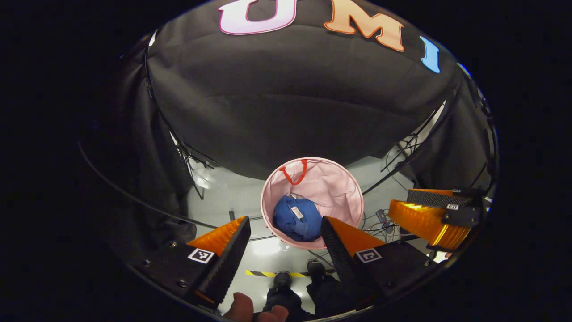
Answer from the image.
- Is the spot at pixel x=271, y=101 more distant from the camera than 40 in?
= No.
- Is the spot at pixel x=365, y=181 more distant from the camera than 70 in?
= No.
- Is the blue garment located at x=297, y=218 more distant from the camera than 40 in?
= No.
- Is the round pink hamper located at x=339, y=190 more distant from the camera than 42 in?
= No.
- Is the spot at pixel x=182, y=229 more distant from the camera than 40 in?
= No.
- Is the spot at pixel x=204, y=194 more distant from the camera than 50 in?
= No.
